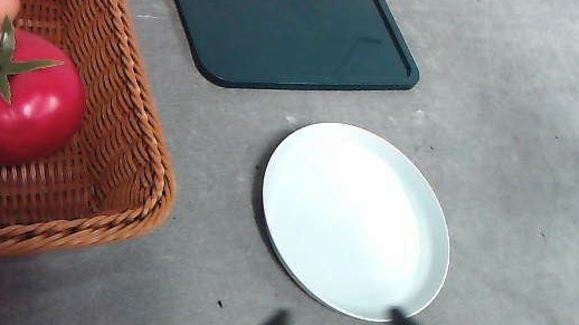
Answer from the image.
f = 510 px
In comparison with the tomato located at 25,99, is the brown wicker basket located at 125,122 positioned left or right in the photo?
a: left b: right
Answer: b
Please say whether the pale grey plate located at 354,217 appears left or right of the brown wicker basket located at 125,122 in the photo.
a: left b: right
Answer: b
hey, quick one: if someone slid the pale grey plate located at 354,217 over to the tomato located at 25,99, would it be getting closer to the camera or farther from it?
a: farther b: closer
Answer: b
i'm wondering: would 20 inches forward leave the fingertips short of the brown wicker basket located at 125,122?
a: No b: Yes
Answer: a
in the picture, is the brown wicker basket located at 125,122 down or up relative to the pale grey plate located at 354,217?
a: up b: down
Answer: a
